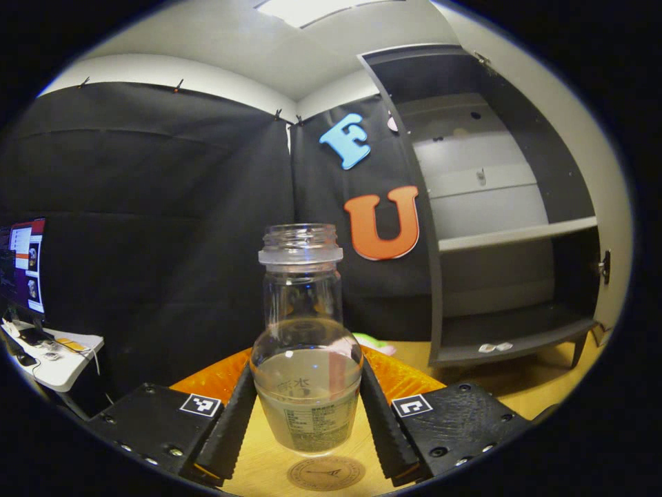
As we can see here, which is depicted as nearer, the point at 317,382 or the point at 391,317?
the point at 317,382

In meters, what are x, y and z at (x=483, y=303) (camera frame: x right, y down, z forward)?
(0.362, 0.143, 0.416)

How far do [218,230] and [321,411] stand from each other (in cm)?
71.2

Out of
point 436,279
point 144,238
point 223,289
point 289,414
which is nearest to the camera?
point 289,414

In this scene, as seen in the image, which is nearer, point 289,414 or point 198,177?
point 289,414

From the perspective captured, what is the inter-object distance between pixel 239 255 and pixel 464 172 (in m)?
0.75

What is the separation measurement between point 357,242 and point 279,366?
0.71 m

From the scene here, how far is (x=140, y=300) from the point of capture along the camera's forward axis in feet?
1.48

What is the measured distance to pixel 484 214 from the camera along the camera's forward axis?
436 mm

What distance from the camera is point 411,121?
0.54m

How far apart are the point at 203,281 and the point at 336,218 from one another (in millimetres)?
539

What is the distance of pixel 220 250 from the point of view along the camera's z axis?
2.181 ft

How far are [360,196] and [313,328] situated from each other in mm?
733

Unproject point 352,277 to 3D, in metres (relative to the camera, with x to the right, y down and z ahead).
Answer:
(0.079, 0.117, 0.785)

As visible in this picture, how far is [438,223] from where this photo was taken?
19.41 inches

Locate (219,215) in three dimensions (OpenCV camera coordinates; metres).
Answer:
(-0.378, -0.132, 0.676)

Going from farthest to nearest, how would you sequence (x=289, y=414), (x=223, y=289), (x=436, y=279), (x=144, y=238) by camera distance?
(x=223, y=289) → (x=144, y=238) → (x=436, y=279) → (x=289, y=414)

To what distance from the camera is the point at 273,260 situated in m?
0.09

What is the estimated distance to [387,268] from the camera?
728mm

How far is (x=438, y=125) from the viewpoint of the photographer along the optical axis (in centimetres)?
49.8

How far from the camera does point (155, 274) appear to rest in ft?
1.64

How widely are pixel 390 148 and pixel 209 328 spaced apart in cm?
95.9

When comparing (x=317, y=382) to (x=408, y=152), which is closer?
(x=317, y=382)
